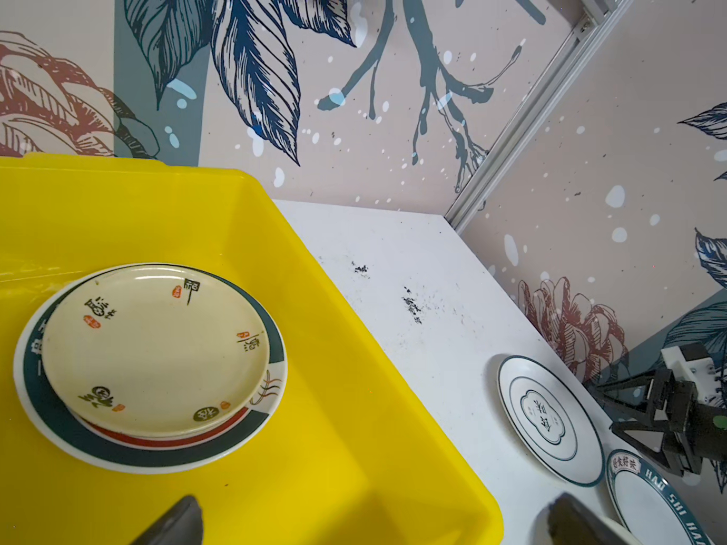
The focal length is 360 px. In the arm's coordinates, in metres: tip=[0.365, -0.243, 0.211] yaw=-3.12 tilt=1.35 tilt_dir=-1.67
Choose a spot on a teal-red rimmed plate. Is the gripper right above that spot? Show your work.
Teal-red rimmed plate: pixel (51, 416)
Where the gripper would land: below the picture
Error right in the picture ≈ -0.129 m
Error up in the picture ≈ 0.086 m
Picture right, in the arm's axes = (cos(yaw), sin(yaw)) = (cos(-3.12), sin(-3.12)) = (-1.000, -0.022)
Picture up, in the arm's axes = (-sin(yaw), cos(yaw)) = (0.022, -1.000)
Move = error right × picture right + error up × picture up = -0.129 × (-1.000, -0.022) + 0.086 × (0.022, -1.000) = (0.131, -0.083) m
Goal = tip + move = (0.365, -0.243) + (0.131, -0.083) = (0.496, -0.326) m
Distance to move = √(0.131² + (-0.083)²) = 0.155 m
Lined up (within 0.02 m)? 0.155 ≥ 0.02, so no
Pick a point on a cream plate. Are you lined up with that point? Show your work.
Cream plate: pixel (156, 350)
Where the gripper would land: below the picture
Error right in the picture ≈ -0.100 m
Error up in the picture ≈ 0.157 m
Picture right, in the arm's axes = (cos(yaw), sin(yaw)) = (cos(-3.12), sin(-3.12)) = (-1.000, -0.022)
Picture up, in the arm's axes = (-sin(yaw), cos(yaw)) = (0.022, -1.000)
Move = error right × picture right + error up × picture up = -0.100 × (-1.000, -0.022) + 0.157 × (0.022, -1.000) = (0.103, -0.155) m
Goal = tip + move = (0.365, -0.243) + (0.103, -0.155) = (0.468, -0.398) m
Distance to move = √(0.103² + (-0.155)²) = 0.186 m
Lined up (within 0.02 m)? 0.186 ≥ 0.02, so no
